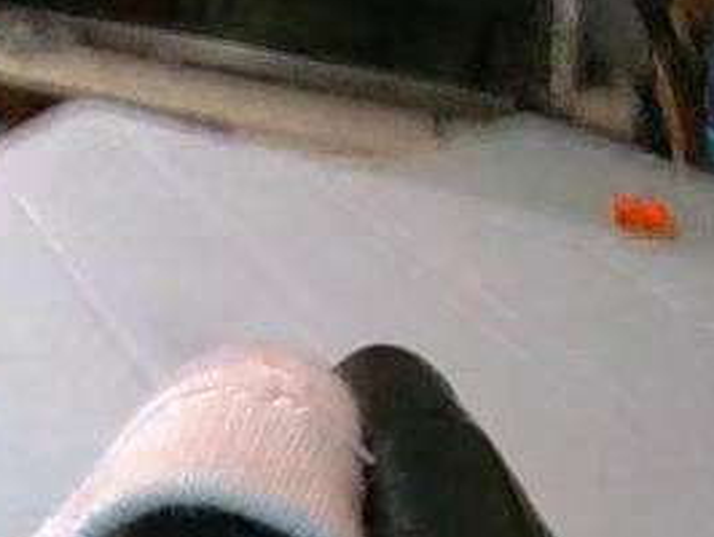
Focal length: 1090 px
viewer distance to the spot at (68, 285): 603 millimetres
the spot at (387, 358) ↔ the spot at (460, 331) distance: 535 millimetres
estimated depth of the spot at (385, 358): 94 millimetres
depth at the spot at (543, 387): 581 millimetres
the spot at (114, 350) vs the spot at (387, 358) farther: the spot at (114, 350)
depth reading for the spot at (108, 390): 510 millimetres
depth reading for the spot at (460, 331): 626 millimetres
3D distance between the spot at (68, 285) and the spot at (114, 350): 76 millimetres
